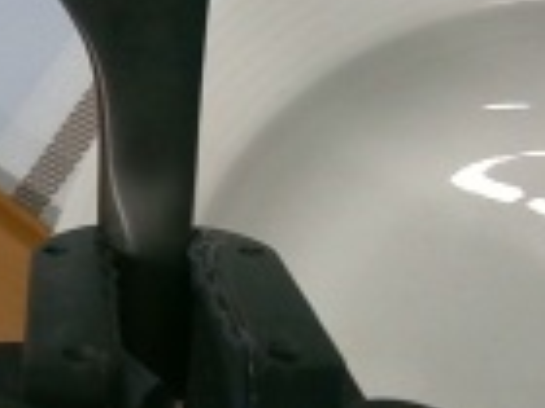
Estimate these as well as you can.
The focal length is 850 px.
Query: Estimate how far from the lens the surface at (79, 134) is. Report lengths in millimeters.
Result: 237 mm.
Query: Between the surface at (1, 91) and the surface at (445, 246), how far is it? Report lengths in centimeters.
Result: 13 cm.
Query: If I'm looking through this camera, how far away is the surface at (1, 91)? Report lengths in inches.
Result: 10 in.
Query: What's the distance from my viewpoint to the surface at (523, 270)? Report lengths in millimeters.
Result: 208 mm.
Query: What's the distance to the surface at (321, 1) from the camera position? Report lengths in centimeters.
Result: 20 cm.
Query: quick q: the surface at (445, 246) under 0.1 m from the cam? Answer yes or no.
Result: No.
